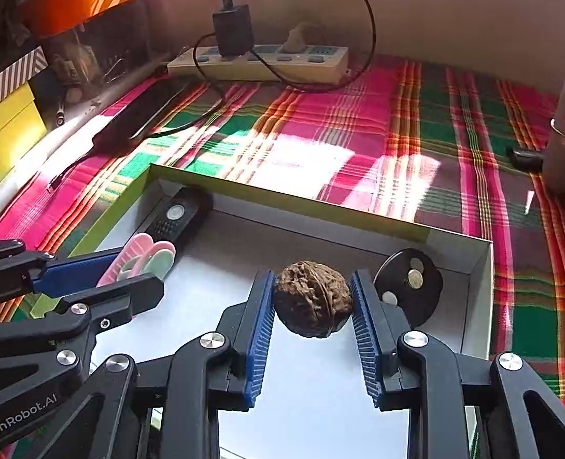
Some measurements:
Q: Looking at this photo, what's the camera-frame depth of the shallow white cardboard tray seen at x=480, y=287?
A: 14.5 centimeters
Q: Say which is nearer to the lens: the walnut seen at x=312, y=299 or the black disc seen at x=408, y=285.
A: the walnut
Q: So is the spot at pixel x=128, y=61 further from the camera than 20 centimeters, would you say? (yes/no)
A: yes
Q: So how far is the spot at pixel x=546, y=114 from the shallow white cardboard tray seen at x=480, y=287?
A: 31.5 centimeters
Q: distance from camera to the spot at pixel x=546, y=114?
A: 28.0 centimeters
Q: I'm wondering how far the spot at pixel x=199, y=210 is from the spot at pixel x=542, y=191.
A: 28.1 centimeters
